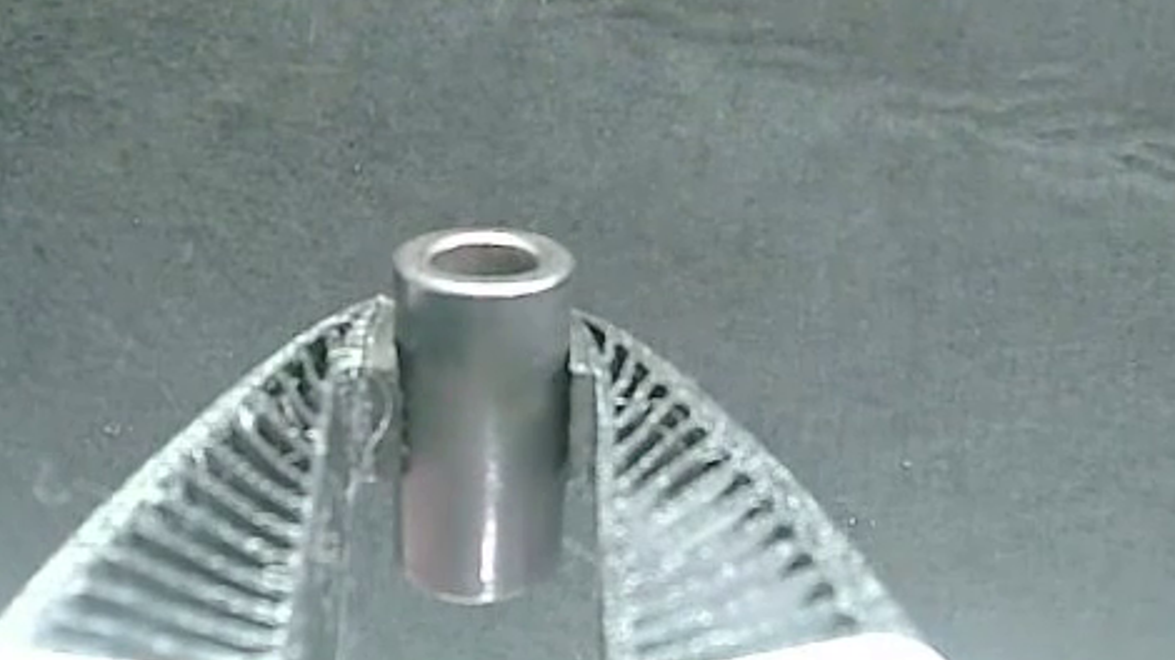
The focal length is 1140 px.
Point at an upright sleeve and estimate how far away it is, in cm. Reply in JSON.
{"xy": [483, 436], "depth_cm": 12.2}
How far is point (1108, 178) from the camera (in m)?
0.295
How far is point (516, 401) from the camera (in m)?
0.121
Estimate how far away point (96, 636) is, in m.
0.084
